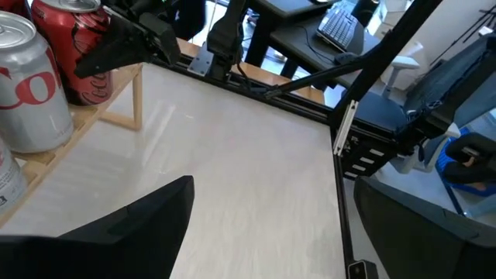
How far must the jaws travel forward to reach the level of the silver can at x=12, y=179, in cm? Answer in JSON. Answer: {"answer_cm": 8.9}
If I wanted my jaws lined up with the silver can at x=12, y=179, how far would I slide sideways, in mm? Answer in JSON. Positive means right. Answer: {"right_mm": -211}
